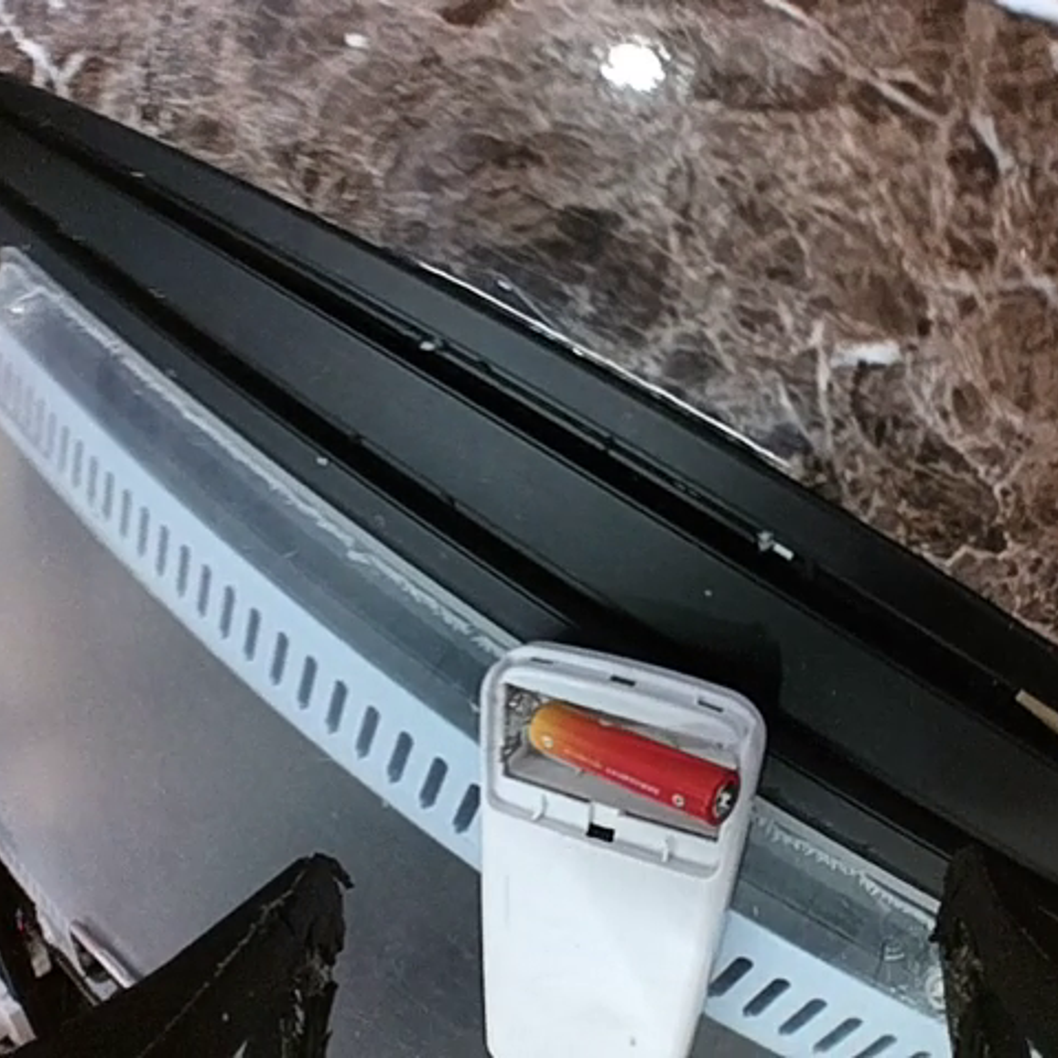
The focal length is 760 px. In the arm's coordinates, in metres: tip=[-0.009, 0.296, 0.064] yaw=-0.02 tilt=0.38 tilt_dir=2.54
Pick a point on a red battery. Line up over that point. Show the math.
Red battery: at (633, 761)
Going straight down, the gripper lands at: (696, 802)
Error right in the image ≈ -0.013 m
Error up in the image ≈ 0.003 m
Image right, in the arm's axes = (cos(yaw), sin(yaw)) = (cos(-0.02), sin(-0.02)) = (1.000, -0.020)
Image up, in the arm's axes = (-sin(yaw), cos(yaw)) = (0.020, 1.000)
Move = error right · image right + error up · image up = -0.013 · (1.000, -0.020) + 0.003 · (0.020, 1.000) = (-0.013, 0.003) m
New position = tip + move = (-0.009, 0.296) + (-0.013, 0.003) = (-0.022, 0.299) m
Length of the move = √((-0.013)² + 0.003²) = 0.013 m
Lined up to begin with (within 0.02 m)? 0.013 < 0.02, so yes
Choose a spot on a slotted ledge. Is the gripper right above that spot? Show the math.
Slotted ledge: at (287, 640)
Going straight down, the gripper lands at: (696, 802)
Error right in the image ≈ -0.117 m
Error up in the image ≈ 0.003 m
Image right, in the arm's axes = (cos(yaw), sin(yaw)) = (cos(-0.02), sin(-0.02)) = (1.000, -0.020)
Image up, in the arm's axes = (-sin(yaw), cos(yaw)) = (0.020, 1.000)
Move = error right · image right + error up · image up = -0.117 · (1.000, -0.020) + 0.003 · (0.020, 1.000) = (-0.117, 0.005) m
New position = tip + move = (-0.009, 0.296) + (-0.117, 0.005) = (-0.126, 0.301) m
Length of the move = √((-0.117)² + 0.005²) = 0.117 m
Lined up (within 0.02 m)? 0.117 ≥ 0.02, so no
